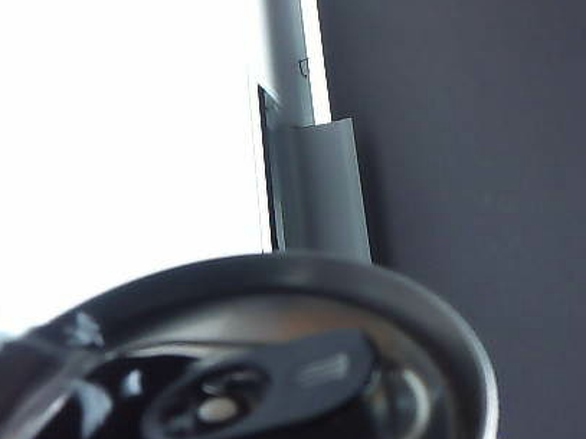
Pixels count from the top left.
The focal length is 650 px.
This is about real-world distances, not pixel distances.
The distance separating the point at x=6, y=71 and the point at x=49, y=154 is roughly thirty-eight millimetres.
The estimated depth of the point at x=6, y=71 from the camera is two hundred eighty-nine millimetres.
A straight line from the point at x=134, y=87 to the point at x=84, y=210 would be ninety-nine millimetres long.
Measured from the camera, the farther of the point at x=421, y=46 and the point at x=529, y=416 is the point at x=421, y=46.
